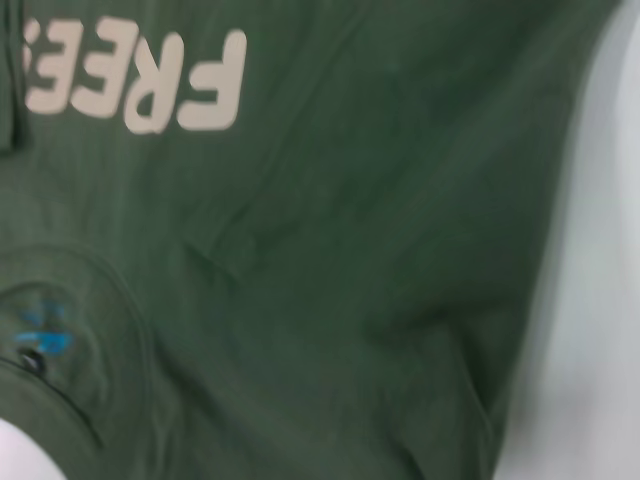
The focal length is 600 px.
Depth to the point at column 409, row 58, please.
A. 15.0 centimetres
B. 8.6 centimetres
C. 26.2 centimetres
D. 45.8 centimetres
C

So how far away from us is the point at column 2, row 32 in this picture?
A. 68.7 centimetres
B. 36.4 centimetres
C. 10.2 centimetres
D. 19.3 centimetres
B

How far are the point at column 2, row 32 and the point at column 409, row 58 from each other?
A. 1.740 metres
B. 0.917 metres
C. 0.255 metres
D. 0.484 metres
C

